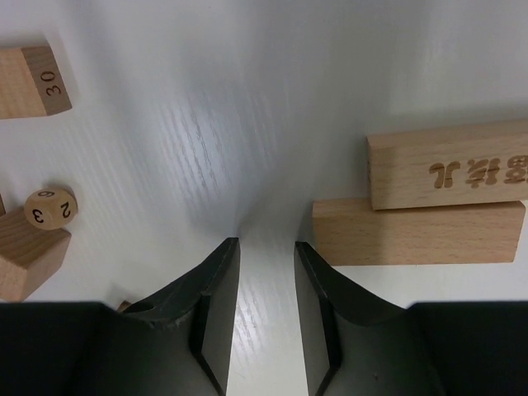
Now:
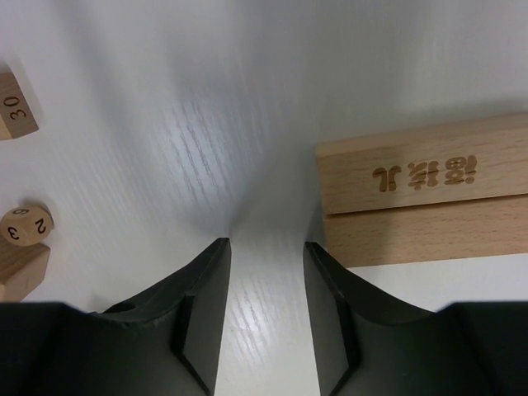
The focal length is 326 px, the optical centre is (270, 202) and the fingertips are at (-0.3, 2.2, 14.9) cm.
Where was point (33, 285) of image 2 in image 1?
[51, 271]
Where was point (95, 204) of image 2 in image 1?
[124, 190]
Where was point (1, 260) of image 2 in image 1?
[23, 244]
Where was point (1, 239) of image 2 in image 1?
[23, 222]
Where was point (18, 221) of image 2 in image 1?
[44, 203]
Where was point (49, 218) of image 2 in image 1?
[73, 202]
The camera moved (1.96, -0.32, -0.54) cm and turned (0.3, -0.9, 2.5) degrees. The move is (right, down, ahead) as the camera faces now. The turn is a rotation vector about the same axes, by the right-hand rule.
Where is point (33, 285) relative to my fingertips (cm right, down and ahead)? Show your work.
In image 1: (51, 271)
Lens distortion: small
Corrected for the turn = (51, 271) rotated by (-0.3, 0.9, -2.5) degrees = (61, 281)
Parallax in x = 61 - 33 = 28 px
Pixels from centre = 61 - 270 = -209 px
Depth = (focal length × move right - pixels from centre × move ahead) / parallax = (326 × 1.96 - (-209) × (-0.54)) / 28 = (638.96 - 112.86) / 28 = 526.1 / 28 = 18.8 cm
Right of the camera ≈ -13.9 cm
Down from the camera ≈ 4.9 cm
From the fingertips = (right, down, depth) - fingertips = (-13.9, 4.9, 18.8) - (-0.3, 2.2, 14.9) = (-13.6, 2.7, 3.9) cm
Between the fingers? no
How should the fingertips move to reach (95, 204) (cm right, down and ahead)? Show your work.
In image 1: (124, 190)
Lens distortion: small
Corrected for the turn = (124, 190) rotated by (-0.3, 0.9, -2.5) degrees = (130, 198)
Parallax in x = 130 - 95 = 35 px
Pixels from centre = 130 - 270 = -140 px
Depth = (focal length × move right - pixels from centre × move ahead) / parallax = (326 × 1.96 - (-140) × (-0.54)) / 35 = (638.96 - 75.6) / 35 = 563.36 / 35 = 16.1 cm
Right of the camera = (x - centre x) × depth / focal length = (95 - 270) × 16.1 / 326 = -8.6 cm
Down from the camera = (y - centre y) × depth / focal length = (204 - 202) × 16.1 / 326 = 0.1 cm
From the fingertips = (right, down, depth) - fingertips = (-8.6, 0.1, 16.1) - (-0.3, 2.2, 14.9) = (-8.3, -2.1, 1.2) cm
Between the fingers? no
